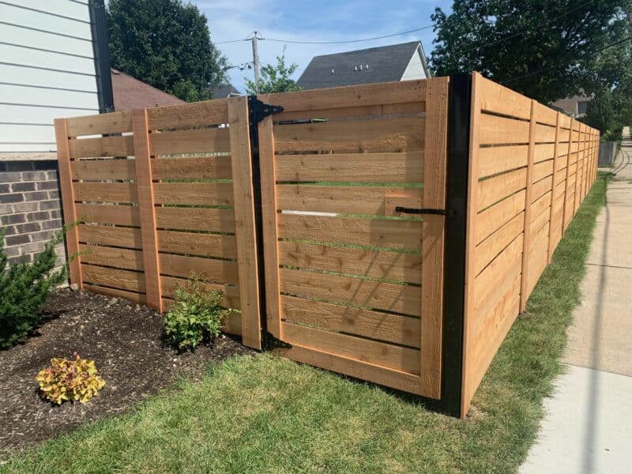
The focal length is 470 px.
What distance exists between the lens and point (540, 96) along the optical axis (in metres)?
26.8

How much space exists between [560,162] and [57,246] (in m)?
6.48

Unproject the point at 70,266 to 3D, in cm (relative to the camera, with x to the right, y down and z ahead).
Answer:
(-262, 32, 503)

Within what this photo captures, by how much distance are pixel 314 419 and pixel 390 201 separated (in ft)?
4.62

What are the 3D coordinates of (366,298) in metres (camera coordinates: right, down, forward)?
(0.34, 0.41, 3.13)

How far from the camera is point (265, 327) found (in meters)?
3.70

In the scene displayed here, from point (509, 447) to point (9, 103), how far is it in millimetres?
5599

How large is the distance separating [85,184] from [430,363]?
3759mm

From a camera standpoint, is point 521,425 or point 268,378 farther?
point 268,378

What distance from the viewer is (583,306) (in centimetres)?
487

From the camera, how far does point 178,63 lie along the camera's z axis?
127ft

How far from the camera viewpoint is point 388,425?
2826 millimetres

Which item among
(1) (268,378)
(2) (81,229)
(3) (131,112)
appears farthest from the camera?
(2) (81,229)

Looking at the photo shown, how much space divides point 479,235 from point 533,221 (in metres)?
2.28

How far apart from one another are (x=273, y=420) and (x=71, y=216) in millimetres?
3358

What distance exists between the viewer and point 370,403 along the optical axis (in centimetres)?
305

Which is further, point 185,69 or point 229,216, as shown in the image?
point 185,69

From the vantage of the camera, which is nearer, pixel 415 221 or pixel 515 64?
pixel 415 221

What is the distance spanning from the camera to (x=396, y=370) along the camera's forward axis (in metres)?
3.10

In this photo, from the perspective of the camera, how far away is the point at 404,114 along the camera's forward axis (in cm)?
283

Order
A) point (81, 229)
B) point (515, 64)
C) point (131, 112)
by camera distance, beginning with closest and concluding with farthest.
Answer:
point (131, 112) → point (81, 229) → point (515, 64)

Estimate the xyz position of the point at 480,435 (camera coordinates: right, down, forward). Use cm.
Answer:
(95, 115, 273)

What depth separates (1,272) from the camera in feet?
12.5
